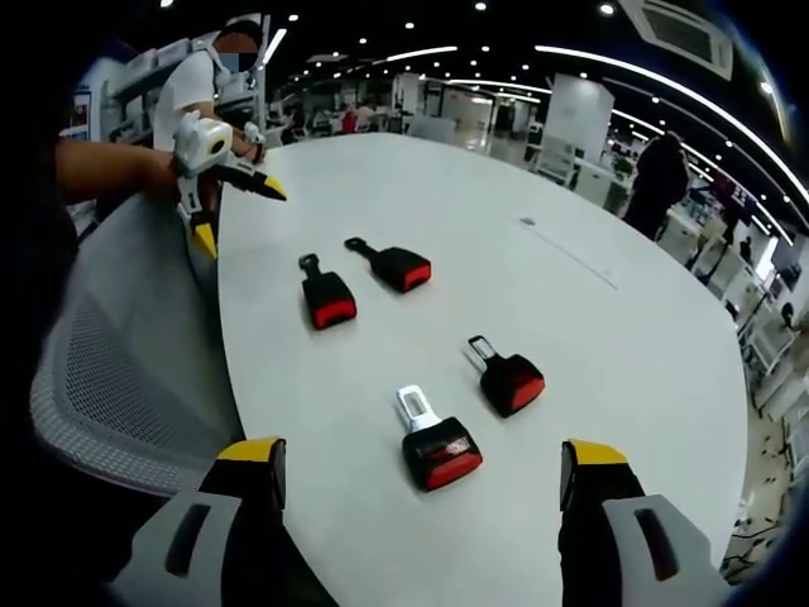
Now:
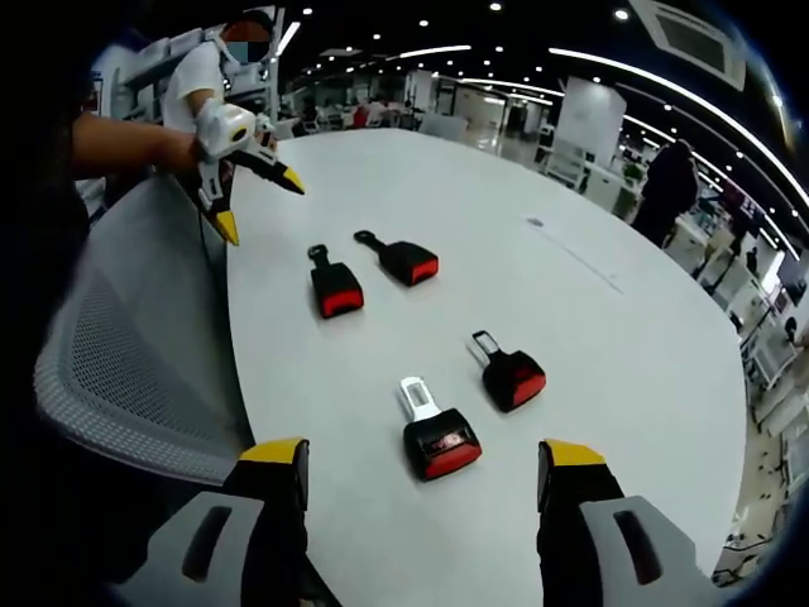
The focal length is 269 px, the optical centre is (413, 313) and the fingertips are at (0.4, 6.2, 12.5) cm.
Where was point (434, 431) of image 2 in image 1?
[433, 441]
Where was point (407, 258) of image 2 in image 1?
[399, 264]
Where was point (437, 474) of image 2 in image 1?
[439, 484]
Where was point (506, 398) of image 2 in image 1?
[505, 404]
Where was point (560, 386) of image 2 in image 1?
[559, 387]
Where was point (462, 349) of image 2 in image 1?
[458, 355]
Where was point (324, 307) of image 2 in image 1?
[316, 319]
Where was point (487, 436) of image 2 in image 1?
[486, 444]
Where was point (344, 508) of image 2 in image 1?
[345, 520]
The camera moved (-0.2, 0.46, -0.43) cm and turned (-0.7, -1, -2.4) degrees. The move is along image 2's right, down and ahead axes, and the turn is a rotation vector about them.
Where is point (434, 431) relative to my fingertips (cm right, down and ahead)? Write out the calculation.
Match in image 1: (433, 441)
Lens distortion: small
With the camera's turn undone = (433, 441) rotated by (0.7, 1, 2.4) degrees = (432, 438)
Disparity in y = 438 - 431 = 7 px, too small to triangulate
Depth by eye ≈ 18.7 cm
Right of the camera ≈ 1.6 cm
Down from the camera ≈ 8.8 cm
From the fingertips = (right, down, depth) - fingertips = (1.6, 8.8, 18.7) - (0.4, 6.2, 12.5) = (1.2, 2.6, 6.2) cm
Between the fingers? no
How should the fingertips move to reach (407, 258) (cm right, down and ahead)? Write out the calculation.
Match in image 1: (399, 264)
Lens distortion: small
With the camera's turn undone = (399, 264) rotated by (0.7, 1, 2.4) degrees = (406, 260)
Disparity in y = 260 - 258 = 2 px, too small to triangulate
Depth by eye ≈ 33.7 cm
Right of the camera = (x - centre x) × depth / focal length = (407 - 413) × 33.7 / 269 = -0.8 cm
Down from the camera = (y - centre y) × depth / focal length = (258 - 313) × 33.7 / 269 = -6.9 cm
From the fingertips = (right, down, depth) - fingertips = (-0.8, -6.9, 33.7) - (0.4, 6.2, 12.5) = (-1.2, -13.1, 21.2) cm
Between the fingers? no
